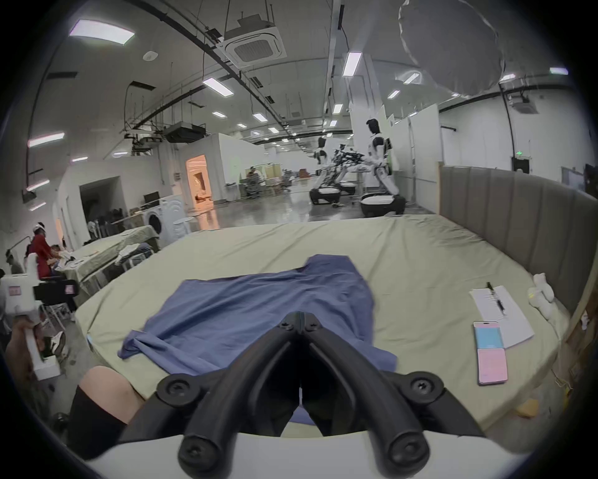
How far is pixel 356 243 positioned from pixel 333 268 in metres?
0.256

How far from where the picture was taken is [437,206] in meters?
1.008

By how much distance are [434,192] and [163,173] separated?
9.260 m

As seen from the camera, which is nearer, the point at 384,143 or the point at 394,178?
the point at 384,143

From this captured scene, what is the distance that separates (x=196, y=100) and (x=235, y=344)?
9.587 metres

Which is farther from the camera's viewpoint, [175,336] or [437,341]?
[175,336]

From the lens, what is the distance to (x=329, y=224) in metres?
1.070

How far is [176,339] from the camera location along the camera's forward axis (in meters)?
0.323

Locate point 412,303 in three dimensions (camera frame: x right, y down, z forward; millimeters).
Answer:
(287, 161, 372)

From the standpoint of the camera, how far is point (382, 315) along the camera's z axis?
1.186 ft

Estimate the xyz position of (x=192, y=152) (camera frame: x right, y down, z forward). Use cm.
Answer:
(-481.4, -395.6, 645.3)

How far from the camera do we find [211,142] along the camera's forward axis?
20.534 feet

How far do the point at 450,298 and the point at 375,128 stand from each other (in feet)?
8.857

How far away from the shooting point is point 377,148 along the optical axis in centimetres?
213.6

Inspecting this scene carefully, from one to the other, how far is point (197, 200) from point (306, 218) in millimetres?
6647

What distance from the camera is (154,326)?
350 mm

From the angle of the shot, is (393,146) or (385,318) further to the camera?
(393,146)

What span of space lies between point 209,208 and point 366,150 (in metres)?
6.353

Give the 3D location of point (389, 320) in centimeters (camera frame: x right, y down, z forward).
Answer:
(20.6, 18.2, 34.2)

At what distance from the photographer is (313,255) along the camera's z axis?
0.700 metres

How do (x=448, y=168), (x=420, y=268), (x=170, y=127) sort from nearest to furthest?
(x=420, y=268) < (x=448, y=168) < (x=170, y=127)

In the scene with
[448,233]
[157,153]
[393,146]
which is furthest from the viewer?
[157,153]

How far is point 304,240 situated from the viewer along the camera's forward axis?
0.859 metres
